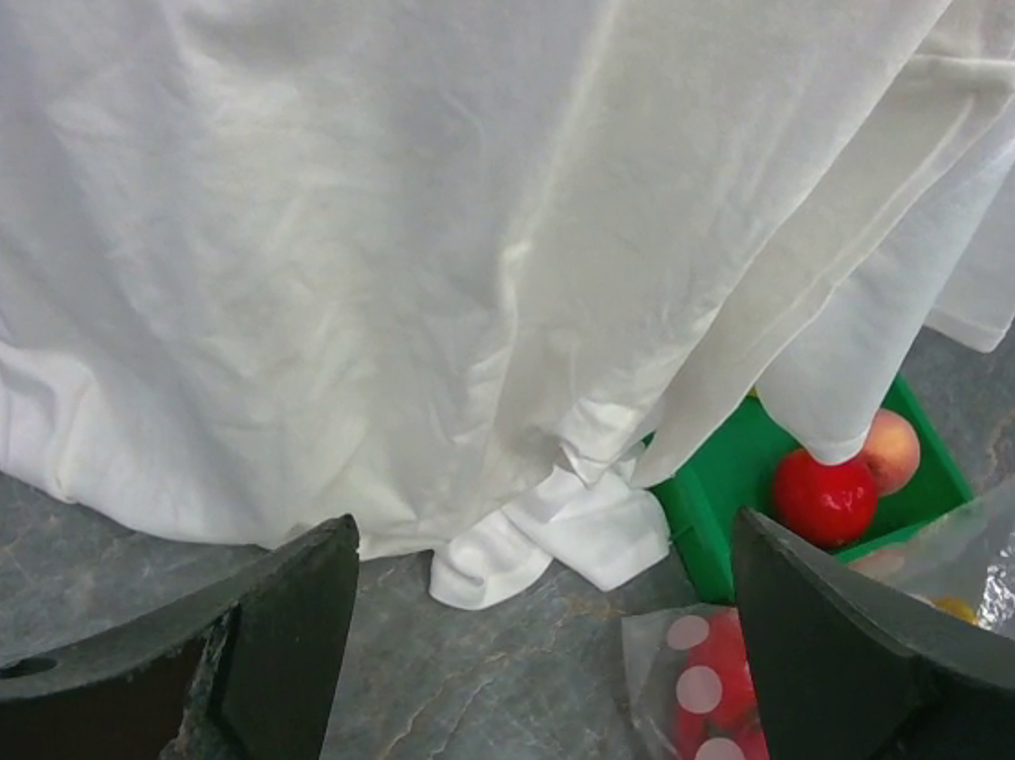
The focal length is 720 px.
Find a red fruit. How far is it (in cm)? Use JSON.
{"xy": [823, 502], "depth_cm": 50.1}
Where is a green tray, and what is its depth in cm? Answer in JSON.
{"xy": [726, 477], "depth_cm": 56.1}
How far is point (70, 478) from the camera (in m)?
0.382
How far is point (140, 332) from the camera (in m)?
0.275
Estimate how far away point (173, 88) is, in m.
0.192
